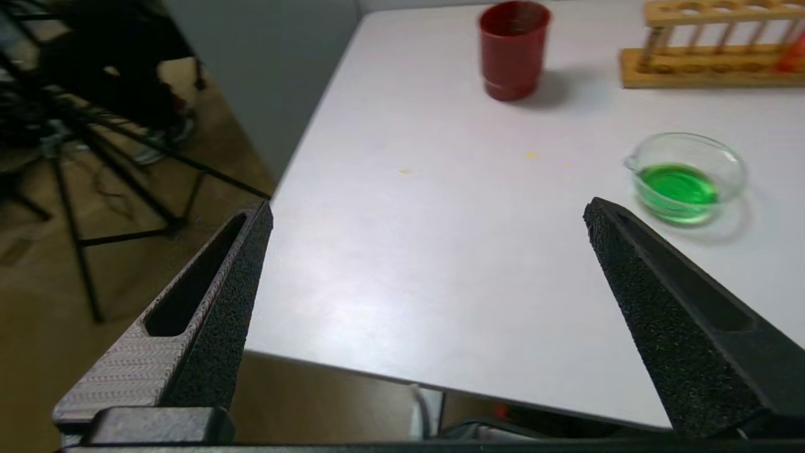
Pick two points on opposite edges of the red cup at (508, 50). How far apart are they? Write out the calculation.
True size ~ 7.1 cm
Opposite edges: (481, 50), (543, 50)
Size in pixels = 543 - 481 = 62 px
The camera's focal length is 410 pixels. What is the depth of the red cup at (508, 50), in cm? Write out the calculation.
Distance = focal length * true size / size in pixels = 410 * 7.1 / 62 = 47.0 cm
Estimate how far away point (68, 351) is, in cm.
131.7
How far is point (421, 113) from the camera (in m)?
0.52
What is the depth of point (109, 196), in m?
1.72
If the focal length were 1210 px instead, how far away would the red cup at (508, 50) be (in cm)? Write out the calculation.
Distance = focal length * true size / size in pixels = 1210 * 7.1 / 62 = 138.6 cm
